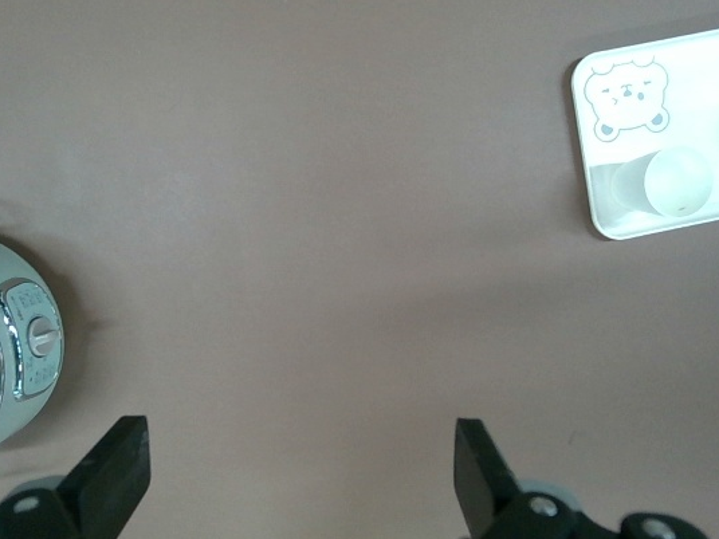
- So the gripper opens to 1 in. Is the white cup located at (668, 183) narrow enough for it? (Y/N)
= N
- Give the horizontal direction the white cup has to move in to be centred in the image.
= left
